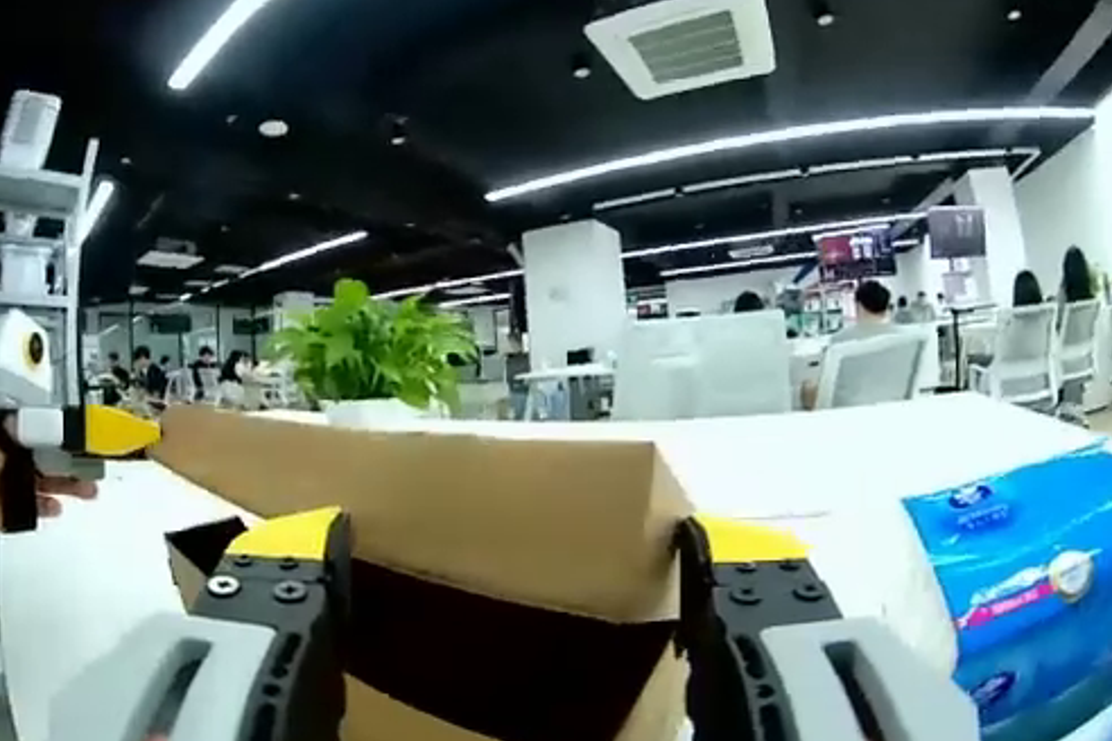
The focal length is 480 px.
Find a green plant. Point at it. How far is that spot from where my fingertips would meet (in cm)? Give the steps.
Where the fingertips would meet: at (538, 498), depth ≈ 12.8 cm
Green plant: at (358, 351), depth ≈ 74.3 cm
Forward = object depth - fingertip depth = 74.3 - 12.8 = 61.5 cm
Right of the fingertips ≈ -23.8 cm
Down from the fingertips ≈ 2.0 cm
Distance = √(forward² + right² + down²) = √(61.5² + (-23.8)² + 2.0²) = 66.0 cm
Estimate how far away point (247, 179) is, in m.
3.58
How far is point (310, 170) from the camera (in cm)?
378.0
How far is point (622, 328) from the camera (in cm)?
123.8
